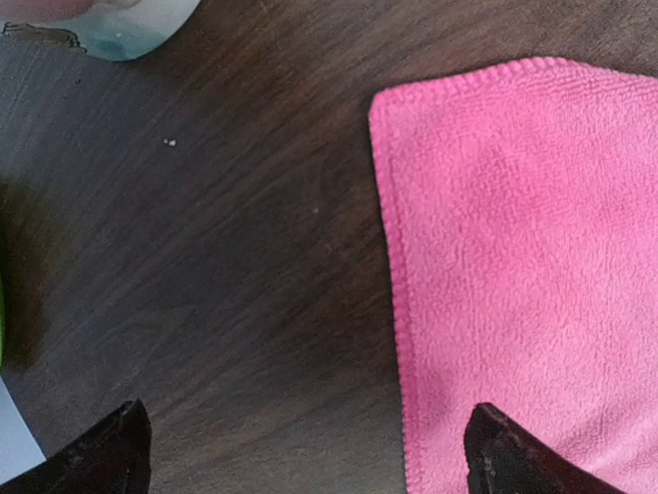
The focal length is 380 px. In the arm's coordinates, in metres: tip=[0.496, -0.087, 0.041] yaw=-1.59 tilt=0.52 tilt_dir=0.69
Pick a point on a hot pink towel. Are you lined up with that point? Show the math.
Hot pink towel: pixel (517, 169)
Spot straight below the gripper: (338, 388)
Error right in the image ≈ 0.053 m
Error up in the image ≈ 0.071 m
Image right, in the arm's axes = (cos(yaw), sin(yaw)) = (cos(-1.59), sin(-1.59)) = (-0.019, -1.000)
Image up, in the arm's axes = (-sin(yaw), cos(yaw)) = (1.000, -0.019)
Move = error right × image right + error up × image up = 0.053 × (-0.019, -1.000) + 0.071 × (1.000, -0.019) = (0.070, -0.054) m
Goal = tip + move = (0.496, -0.087) + (0.070, -0.054) = (0.566, -0.141) m
Length of the move = √(0.070² + (-0.054)²) = 0.088 m
Lined up (within 0.02 m)? 0.088 ≥ 0.02, so no
